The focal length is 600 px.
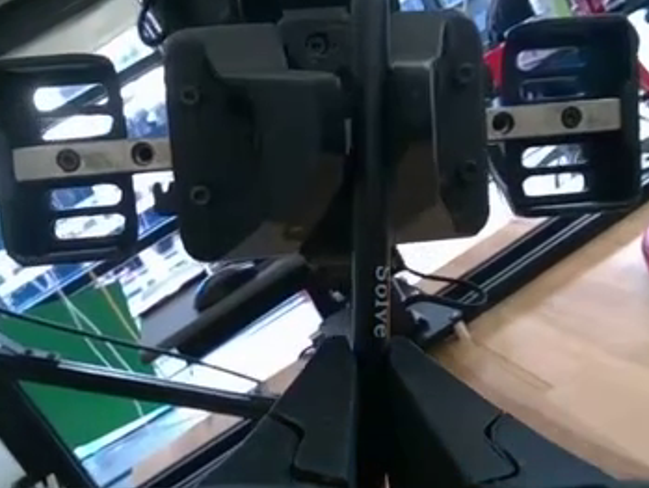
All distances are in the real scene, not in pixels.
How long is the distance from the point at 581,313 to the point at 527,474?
53.6cm

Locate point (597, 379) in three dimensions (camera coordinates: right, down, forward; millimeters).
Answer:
(209, 103, 460)

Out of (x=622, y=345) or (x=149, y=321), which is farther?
(x=149, y=321)

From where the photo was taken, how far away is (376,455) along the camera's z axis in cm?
9.5

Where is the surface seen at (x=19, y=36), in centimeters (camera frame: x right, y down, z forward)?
(-144.7, -98.4, 284.4)

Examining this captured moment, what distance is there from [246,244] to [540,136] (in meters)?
0.09

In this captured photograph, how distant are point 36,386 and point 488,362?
0.43 m

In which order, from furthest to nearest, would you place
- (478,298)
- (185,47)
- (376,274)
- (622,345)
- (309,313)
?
(309,313) → (478,298) → (622,345) → (185,47) → (376,274)

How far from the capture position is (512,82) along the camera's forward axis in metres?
0.18

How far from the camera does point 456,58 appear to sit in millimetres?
152

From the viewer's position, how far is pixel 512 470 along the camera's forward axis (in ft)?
0.20

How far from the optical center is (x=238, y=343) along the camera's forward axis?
38.85 inches

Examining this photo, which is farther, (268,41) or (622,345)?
(622,345)

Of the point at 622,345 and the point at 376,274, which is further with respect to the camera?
the point at 622,345

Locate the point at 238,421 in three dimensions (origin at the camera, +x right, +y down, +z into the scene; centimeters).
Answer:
(-9.7, 20.0, 67.6)

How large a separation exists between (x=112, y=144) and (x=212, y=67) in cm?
4.0

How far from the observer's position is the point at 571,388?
0.47 meters

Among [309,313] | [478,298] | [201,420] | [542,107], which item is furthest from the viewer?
[309,313]

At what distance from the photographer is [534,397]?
481 millimetres

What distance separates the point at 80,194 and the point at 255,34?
0.231ft

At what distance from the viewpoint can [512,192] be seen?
0.18 metres

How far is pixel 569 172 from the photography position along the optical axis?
18.2 centimetres

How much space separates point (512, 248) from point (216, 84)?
2.001 ft
